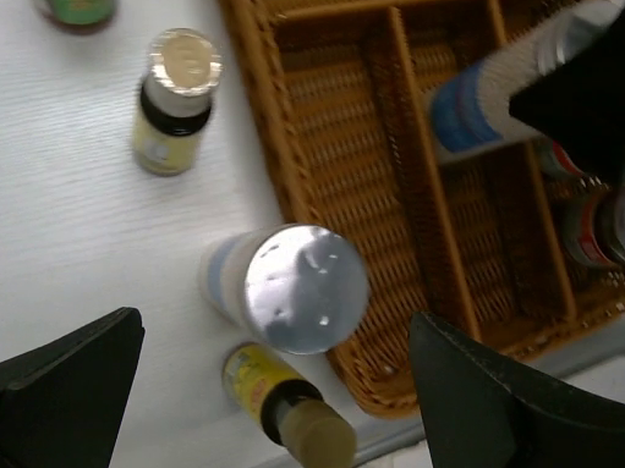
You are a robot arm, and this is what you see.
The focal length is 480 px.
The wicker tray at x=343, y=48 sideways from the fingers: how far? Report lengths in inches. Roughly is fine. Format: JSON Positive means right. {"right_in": 2}
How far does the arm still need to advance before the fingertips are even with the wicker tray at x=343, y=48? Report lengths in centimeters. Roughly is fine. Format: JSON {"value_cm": 28}
